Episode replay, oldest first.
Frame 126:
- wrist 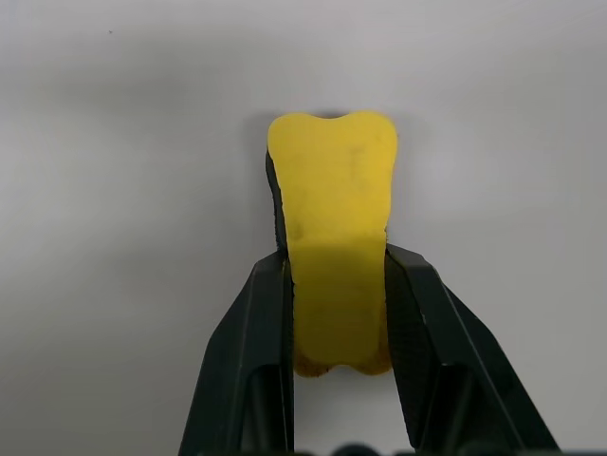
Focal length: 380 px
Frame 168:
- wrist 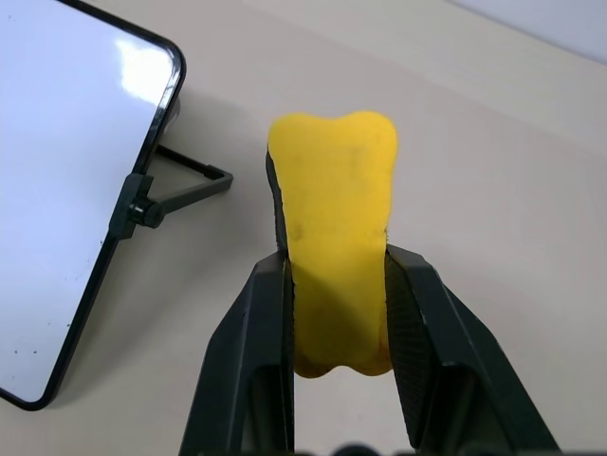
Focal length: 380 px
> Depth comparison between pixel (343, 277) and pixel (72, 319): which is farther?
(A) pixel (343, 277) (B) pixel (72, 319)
(B) pixel (72, 319)
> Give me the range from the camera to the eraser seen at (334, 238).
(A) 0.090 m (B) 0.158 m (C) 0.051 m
(A) 0.090 m
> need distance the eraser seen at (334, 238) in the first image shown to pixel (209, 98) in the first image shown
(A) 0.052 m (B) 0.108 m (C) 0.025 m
(A) 0.052 m
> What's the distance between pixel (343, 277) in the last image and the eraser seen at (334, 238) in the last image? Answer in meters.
0.010 m
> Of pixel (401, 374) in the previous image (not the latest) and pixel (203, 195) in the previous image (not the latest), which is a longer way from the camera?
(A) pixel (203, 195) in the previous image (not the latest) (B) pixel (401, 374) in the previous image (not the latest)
(A) pixel (203, 195) in the previous image (not the latest)
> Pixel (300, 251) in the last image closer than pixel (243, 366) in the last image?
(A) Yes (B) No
(B) No
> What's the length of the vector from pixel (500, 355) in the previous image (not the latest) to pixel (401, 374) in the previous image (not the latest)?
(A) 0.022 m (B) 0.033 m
(A) 0.022 m
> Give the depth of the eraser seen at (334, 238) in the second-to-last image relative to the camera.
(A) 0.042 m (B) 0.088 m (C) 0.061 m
(B) 0.088 m
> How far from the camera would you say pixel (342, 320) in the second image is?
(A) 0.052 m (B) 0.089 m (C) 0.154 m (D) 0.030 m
(B) 0.089 m
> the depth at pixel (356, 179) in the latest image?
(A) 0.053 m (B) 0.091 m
(B) 0.091 m
